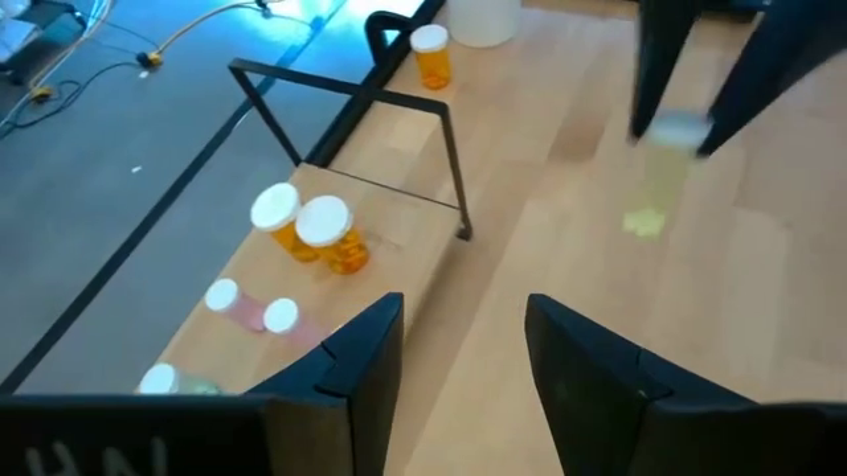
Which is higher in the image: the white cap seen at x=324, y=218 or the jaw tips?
The white cap seen at x=324, y=218.
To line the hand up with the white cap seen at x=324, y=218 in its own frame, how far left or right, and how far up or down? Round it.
Left 0.09 m / down 0.05 m.
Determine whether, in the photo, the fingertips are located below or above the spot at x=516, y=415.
Above.
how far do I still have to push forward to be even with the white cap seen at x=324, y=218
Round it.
0.24 m.
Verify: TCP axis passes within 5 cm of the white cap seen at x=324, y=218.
No.
